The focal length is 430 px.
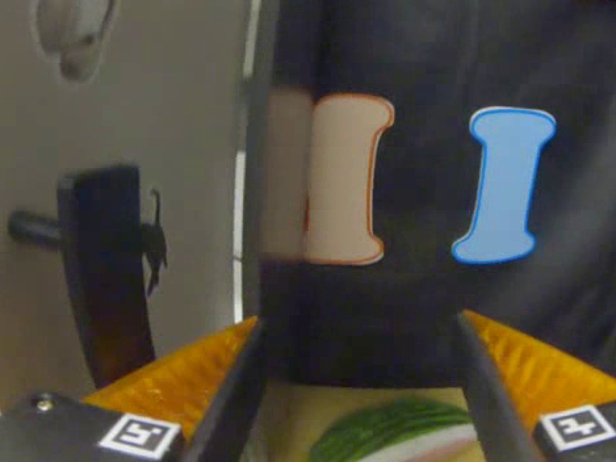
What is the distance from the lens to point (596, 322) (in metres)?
0.754

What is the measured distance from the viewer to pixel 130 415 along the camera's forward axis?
8.4 cm

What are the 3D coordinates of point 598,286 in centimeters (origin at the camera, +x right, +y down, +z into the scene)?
(58.4, 16.4, 71.9)

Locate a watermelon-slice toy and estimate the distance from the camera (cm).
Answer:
(392, 439), 56.0 cm

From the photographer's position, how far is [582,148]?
24.43 inches

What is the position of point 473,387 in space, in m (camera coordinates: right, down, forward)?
(0.048, 0.057, 0.114)

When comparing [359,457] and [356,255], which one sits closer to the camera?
[359,457]

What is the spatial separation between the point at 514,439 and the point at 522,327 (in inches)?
32.33

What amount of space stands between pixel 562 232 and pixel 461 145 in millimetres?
285

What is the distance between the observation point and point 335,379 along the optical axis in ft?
2.799

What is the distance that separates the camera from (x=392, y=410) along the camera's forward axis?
64.8 cm

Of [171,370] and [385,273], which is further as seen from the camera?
[385,273]

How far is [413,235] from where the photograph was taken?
0.716 m

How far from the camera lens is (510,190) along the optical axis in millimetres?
668

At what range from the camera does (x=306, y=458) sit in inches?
25.07

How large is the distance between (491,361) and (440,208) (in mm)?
613

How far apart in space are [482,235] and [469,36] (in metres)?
0.394

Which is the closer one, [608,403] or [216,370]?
[608,403]
